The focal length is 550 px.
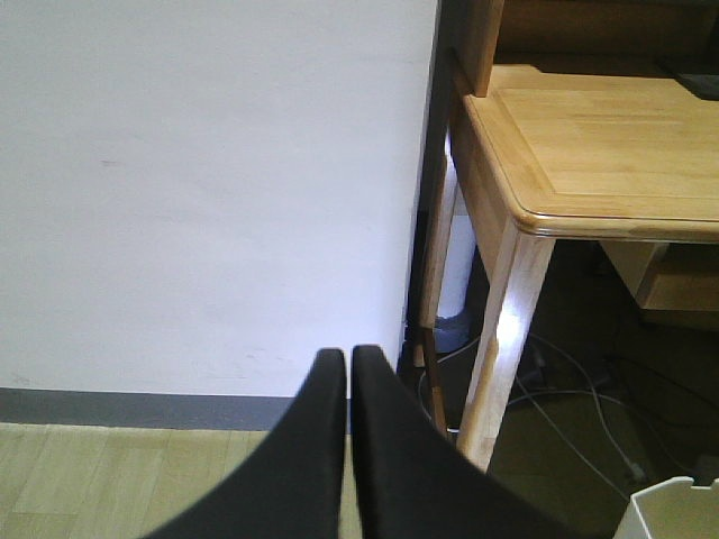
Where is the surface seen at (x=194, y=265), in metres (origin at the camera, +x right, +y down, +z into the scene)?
(-0.255, 0.033, 0.929)

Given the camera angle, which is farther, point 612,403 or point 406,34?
point 612,403

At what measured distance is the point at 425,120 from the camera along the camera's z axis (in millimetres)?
766

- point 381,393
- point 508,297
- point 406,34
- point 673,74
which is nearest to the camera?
point 381,393

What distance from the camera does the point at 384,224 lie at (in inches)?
34.41

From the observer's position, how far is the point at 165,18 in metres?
0.699

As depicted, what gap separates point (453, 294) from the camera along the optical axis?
131.9cm

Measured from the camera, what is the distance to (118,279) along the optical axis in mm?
948

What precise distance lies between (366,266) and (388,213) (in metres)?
0.110

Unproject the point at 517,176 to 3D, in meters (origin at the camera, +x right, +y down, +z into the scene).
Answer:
(0.174, -0.071, 0.573)

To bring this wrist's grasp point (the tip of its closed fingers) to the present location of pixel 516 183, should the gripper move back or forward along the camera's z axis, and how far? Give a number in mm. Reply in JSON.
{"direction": "forward", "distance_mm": 442}

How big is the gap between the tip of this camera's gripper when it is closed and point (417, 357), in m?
1.231

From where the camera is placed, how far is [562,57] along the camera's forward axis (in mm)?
907

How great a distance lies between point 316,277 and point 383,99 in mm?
331

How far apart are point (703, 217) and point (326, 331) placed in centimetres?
64.6

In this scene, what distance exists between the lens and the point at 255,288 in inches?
37.68

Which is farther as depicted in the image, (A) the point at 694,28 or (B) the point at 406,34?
(A) the point at 694,28

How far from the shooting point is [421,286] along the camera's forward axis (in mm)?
1246

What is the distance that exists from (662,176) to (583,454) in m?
0.803

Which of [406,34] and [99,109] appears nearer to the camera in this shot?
[406,34]

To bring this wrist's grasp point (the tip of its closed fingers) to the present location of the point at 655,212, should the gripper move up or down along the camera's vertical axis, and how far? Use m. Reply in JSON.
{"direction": "up", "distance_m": 0.061}

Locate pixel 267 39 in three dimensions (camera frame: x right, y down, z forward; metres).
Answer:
(-0.102, -0.263, 0.712)

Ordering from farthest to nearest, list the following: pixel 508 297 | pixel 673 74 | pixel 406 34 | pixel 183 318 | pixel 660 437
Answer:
pixel 660 437 → pixel 183 318 → pixel 673 74 → pixel 406 34 → pixel 508 297

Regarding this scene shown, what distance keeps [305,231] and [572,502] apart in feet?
2.463

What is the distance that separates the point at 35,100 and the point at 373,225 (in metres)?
0.507

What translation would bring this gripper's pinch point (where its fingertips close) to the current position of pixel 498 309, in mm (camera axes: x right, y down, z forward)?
(168, 41, 502)

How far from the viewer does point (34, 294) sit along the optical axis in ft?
3.187
